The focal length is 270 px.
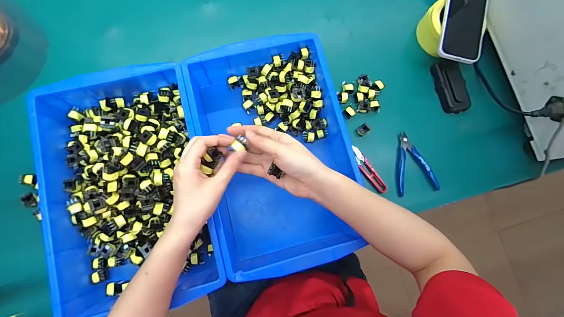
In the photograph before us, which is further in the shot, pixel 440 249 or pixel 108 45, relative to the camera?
pixel 108 45

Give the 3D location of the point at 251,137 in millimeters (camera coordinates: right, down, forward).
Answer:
(-41, -28, 360)

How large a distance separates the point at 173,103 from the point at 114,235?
0.238 m

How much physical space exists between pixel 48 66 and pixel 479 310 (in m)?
0.757

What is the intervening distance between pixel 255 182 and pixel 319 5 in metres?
0.456

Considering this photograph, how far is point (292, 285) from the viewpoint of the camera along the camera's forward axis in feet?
1.709

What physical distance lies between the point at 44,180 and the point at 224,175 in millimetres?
281

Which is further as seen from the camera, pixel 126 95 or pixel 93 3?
pixel 93 3

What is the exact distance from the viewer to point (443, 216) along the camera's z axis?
1360 mm

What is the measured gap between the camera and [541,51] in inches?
16.70

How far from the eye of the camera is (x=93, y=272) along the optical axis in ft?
1.416

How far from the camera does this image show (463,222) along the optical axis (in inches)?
51.92

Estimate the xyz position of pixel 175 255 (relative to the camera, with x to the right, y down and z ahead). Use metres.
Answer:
(-0.127, 0.116, 0.324)

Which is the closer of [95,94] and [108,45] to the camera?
[95,94]

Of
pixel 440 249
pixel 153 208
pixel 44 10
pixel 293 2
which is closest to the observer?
pixel 440 249

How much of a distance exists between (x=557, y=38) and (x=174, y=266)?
2.039 feet

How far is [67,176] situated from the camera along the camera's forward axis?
43.1 cm

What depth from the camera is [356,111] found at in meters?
0.512

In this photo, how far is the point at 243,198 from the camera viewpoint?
1.582 feet

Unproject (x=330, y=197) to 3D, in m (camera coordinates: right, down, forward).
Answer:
(0.064, 0.052, 0.357)

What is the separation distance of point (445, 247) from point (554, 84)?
31.2 cm

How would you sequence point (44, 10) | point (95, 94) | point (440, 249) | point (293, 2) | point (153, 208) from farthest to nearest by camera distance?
point (293, 2), point (44, 10), point (95, 94), point (153, 208), point (440, 249)

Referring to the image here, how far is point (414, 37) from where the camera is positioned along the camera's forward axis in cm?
54.6
